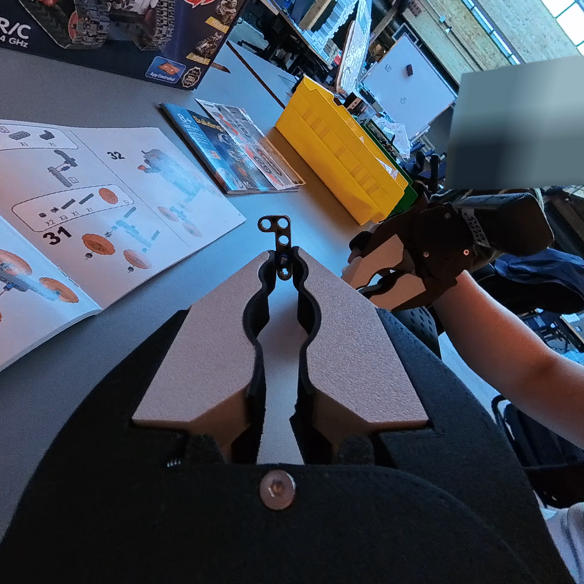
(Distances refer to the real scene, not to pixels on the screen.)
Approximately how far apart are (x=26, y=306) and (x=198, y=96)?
403mm

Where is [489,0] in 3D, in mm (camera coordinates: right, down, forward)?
(2943, -4357, 4353)

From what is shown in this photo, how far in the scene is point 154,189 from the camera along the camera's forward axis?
0.237m

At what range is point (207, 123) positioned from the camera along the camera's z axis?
14.51 inches

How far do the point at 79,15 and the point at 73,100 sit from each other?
0.066 metres

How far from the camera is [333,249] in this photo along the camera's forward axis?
43.5 centimetres

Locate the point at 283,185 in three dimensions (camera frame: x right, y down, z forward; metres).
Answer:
(-0.013, -0.156, 0.430)

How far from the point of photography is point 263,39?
406.3 cm

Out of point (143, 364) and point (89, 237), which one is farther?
point (89, 237)

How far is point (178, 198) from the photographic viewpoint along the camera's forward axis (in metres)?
0.253

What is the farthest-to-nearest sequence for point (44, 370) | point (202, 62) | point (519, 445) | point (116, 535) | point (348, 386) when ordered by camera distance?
point (519, 445)
point (202, 62)
point (44, 370)
point (348, 386)
point (116, 535)

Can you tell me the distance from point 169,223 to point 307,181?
362 mm

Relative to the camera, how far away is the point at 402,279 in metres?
0.290

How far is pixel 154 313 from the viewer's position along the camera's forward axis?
179mm

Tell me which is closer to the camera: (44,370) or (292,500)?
(292,500)

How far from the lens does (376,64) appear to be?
3274 millimetres

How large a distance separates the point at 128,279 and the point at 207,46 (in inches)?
13.32
